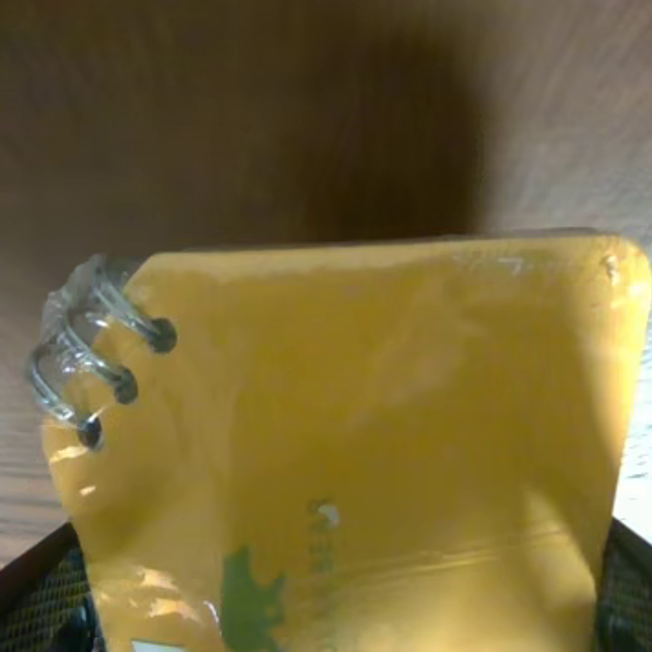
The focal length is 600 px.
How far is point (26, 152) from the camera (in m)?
0.105
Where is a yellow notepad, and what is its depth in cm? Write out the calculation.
Location: (337, 495)
Opposite edges: (44, 443), (621, 443)
Apparent size = 621 − 44 = 577 px
Physical size ≈ 7.1 cm
Depth = focal length × physical size ÷ apparent size = 600 × 7.1 ÷ 577 = 7.4 cm
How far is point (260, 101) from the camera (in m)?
0.099
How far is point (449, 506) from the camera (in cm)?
7.3
